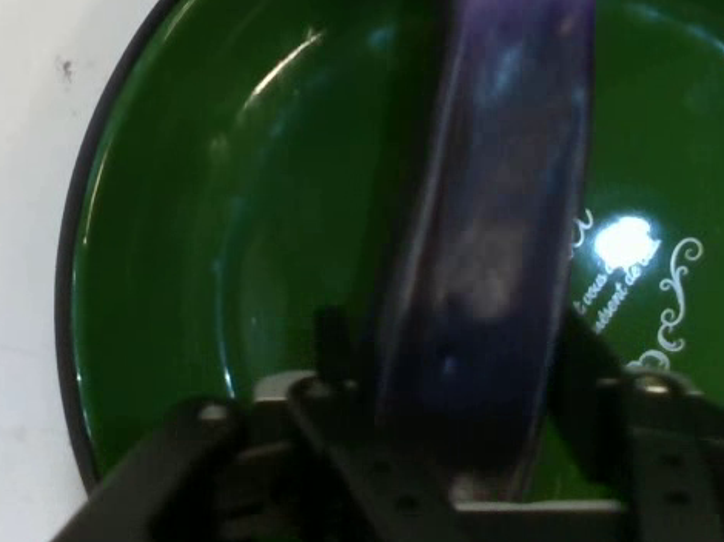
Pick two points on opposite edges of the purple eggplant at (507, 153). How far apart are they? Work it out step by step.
Physical size: about 2.9 cm
Edge pixels: (431, 141), (584, 167)
Apparent size = sqrt((584 - 431)^2 + (167 - 141)^2) = 155 px
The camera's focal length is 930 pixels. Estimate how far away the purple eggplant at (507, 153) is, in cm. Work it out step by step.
Depth = focal length * physical size / apparent size = 930 * 2.9 / 155 = 17.4 cm
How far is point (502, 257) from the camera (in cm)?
17.3
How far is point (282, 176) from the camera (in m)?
0.234
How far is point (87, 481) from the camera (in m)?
0.208
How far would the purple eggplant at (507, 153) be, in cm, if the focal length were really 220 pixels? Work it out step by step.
Depth = focal length * physical size / apparent size = 220 * 2.9 / 155 = 4.1 cm
